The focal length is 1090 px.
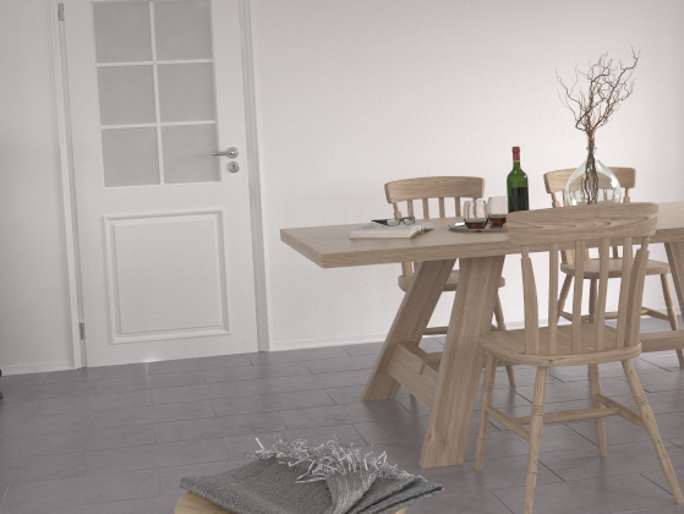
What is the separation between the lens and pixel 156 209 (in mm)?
5561

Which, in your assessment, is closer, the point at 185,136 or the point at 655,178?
the point at 185,136

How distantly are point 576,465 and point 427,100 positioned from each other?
264cm

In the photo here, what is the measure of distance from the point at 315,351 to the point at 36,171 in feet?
5.54

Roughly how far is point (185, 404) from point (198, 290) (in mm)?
1036

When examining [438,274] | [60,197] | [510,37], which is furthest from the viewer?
[510,37]

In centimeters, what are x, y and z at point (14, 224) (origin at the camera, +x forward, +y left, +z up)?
(543, 164, 16)

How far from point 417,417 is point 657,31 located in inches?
114

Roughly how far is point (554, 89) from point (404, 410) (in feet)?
7.58

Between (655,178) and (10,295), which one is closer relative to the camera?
(10,295)

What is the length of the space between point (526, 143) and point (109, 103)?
88.2 inches

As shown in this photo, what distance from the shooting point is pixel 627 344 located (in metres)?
3.30

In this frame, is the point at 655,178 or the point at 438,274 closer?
the point at 438,274

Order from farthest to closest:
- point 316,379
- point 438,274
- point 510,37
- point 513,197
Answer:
point 510,37 → point 316,379 → point 438,274 → point 513,197

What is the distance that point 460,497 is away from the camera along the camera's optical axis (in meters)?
3.40

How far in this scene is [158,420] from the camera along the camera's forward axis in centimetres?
449

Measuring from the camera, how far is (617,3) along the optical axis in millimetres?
5923

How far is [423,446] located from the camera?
12.3 ft

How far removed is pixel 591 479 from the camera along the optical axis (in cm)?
352

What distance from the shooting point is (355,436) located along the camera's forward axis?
162 inches

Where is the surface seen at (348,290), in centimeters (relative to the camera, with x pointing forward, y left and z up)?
(580, -3, -18)

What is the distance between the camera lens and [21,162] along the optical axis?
540 cm

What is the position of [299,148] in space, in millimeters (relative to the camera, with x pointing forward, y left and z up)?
(5666, 225, 568)
